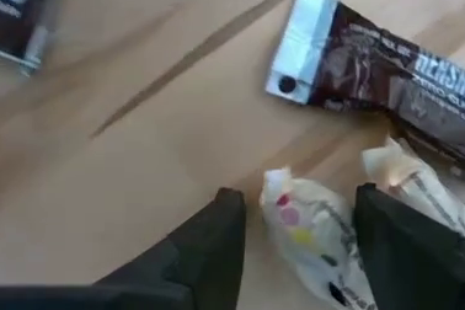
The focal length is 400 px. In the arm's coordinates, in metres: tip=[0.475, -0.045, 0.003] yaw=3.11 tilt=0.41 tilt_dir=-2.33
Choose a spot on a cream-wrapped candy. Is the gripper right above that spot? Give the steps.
Cream-wrapped candy: at (314, 246)
Spot straight below the gripper: (302, 202)
Offset right in the image ≈ 0.000 m
Offset up in the image ≈ -0.009 m
Image right, in the arm's axes = (cos(yaw), sin(yaw)) = (cos(3.11), sin(3.11)) = (-1.000, 0.032)
Image up, in the arm's axes = (-sin(yaw), cos(yaw)) = (-0.032, -1.000)
Move = offset right × image right + offset up × image up = 0.000 × (-1.000, 0.032) + (-0.009) × (-0.032, -1.000) = (0.000, 0.009) m
Goal = tip + move = (0.475, -0.045) + (0.000, 0.009) = (0.475, -0.036) m
Length of the move = √(0.000² + 0.009²) = 0.009 m
Lined up (within 0.02 m)? 0.009 < 0.02, so yes
